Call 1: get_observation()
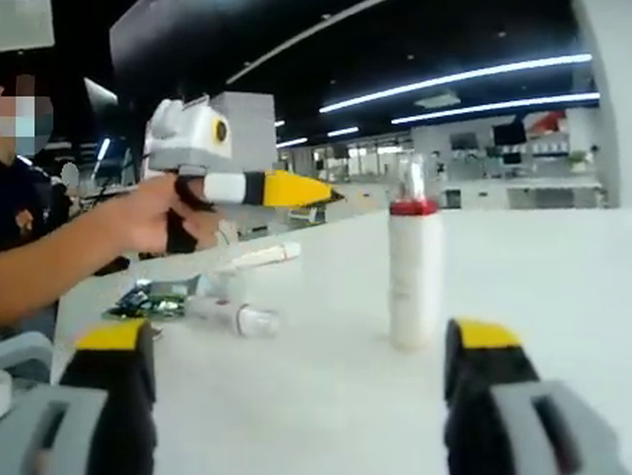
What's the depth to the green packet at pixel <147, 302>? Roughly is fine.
14 inches
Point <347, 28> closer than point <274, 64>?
Yes
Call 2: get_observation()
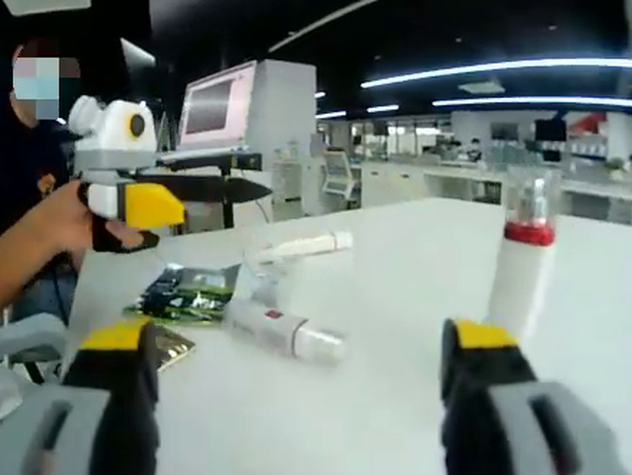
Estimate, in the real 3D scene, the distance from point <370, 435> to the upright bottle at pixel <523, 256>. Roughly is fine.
6 inches
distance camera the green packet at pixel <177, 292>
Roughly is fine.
14 inches
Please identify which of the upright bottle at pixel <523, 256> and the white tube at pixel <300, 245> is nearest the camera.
The upright bottle
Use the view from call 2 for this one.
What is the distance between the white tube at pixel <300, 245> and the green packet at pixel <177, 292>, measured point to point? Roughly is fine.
9 inches
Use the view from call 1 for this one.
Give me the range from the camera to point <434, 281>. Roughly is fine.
9 inches
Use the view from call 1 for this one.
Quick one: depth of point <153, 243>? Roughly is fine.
10 inches
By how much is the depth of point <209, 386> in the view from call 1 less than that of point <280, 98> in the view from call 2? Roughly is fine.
174 inches
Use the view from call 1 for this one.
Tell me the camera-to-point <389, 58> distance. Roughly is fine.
148 inches
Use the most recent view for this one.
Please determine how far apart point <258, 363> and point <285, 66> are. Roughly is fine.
209 inches
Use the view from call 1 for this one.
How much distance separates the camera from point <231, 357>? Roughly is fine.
10 inches
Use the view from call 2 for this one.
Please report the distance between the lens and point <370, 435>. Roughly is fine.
7 inches
